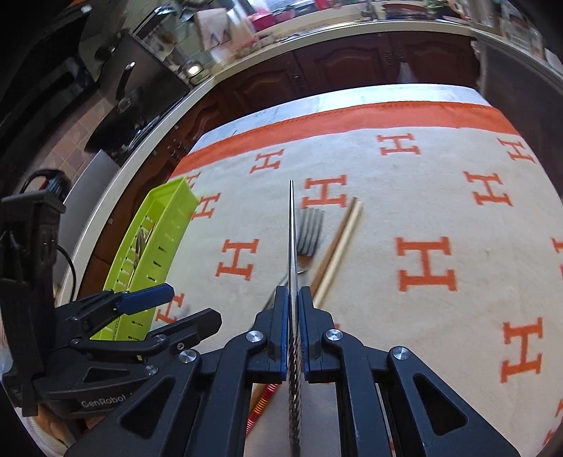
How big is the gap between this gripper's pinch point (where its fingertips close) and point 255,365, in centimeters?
6.4

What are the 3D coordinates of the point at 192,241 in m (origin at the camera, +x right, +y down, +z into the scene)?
(-0.131, 0.000, 0.264)

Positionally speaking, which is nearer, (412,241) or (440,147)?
(412,241)

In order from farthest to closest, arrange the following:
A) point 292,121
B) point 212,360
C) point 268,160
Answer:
point 292,121
point 268,160
point 212,360

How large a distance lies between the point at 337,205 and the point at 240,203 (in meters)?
0.124

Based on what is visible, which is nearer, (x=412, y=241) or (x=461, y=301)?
(x=461, y=301)

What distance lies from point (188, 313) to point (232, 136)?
1.128ft

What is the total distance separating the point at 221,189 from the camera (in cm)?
29.6

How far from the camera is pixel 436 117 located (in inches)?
8.26

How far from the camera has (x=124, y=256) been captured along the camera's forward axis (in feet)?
0.904

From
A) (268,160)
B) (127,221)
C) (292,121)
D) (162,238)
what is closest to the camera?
(162,238)

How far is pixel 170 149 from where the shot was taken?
55.1 cm

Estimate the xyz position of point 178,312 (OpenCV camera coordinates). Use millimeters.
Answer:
(-128, 81, 212)

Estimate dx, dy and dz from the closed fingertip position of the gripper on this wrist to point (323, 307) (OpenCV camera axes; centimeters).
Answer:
(2.3, 1.4, 2.7)

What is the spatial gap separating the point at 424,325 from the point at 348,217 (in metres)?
0.111

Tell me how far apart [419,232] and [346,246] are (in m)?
0.063

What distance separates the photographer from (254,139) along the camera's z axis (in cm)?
34.2

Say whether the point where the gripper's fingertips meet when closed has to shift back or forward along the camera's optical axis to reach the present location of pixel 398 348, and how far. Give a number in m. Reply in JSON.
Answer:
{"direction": "back", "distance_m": 0.063}

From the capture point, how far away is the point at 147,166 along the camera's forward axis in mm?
481

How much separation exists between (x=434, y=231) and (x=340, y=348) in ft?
0.437

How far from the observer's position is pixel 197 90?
0.604 meters

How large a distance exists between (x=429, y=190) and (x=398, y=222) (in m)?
0.049

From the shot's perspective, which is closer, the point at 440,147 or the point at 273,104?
the point at 440,147

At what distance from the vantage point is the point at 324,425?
10.8 cm

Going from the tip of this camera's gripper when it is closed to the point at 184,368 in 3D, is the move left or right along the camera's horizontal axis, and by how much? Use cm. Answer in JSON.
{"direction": "left", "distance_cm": 3.8}

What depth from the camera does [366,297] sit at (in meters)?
0.147

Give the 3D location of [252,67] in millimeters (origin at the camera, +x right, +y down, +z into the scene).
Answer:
(-154, -691, 642)
